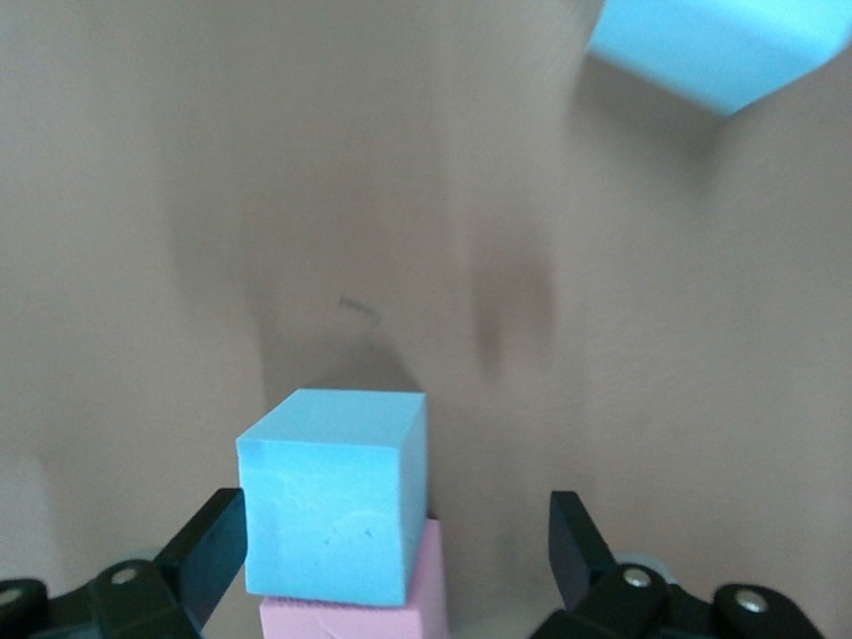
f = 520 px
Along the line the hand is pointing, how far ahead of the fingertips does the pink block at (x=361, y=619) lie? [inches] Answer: 0.5in
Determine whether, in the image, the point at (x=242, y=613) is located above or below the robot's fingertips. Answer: below
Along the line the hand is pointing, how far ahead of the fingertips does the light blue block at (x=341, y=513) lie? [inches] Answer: 0.4in
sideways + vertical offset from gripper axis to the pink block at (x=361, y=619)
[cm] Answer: 1.4cm left; 4.4cm down
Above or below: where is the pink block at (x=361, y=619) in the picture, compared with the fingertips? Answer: below
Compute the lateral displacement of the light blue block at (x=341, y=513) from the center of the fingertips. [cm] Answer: 2.0cm left
